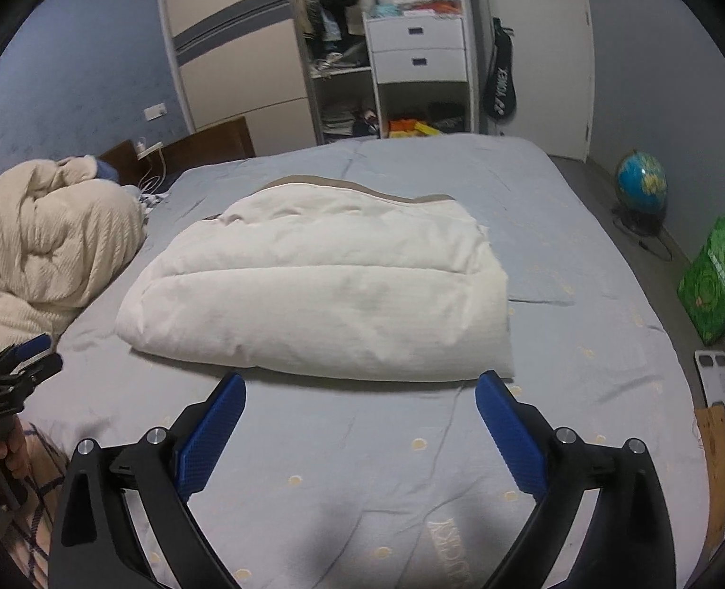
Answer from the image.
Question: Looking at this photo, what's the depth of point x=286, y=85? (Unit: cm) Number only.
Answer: 128.8

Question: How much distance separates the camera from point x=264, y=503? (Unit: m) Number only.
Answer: 0.208

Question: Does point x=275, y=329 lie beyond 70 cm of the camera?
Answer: no

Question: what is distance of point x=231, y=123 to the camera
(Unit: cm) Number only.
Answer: 104.0

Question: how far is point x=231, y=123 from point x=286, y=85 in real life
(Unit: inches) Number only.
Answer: 19.8

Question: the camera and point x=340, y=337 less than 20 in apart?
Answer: yes

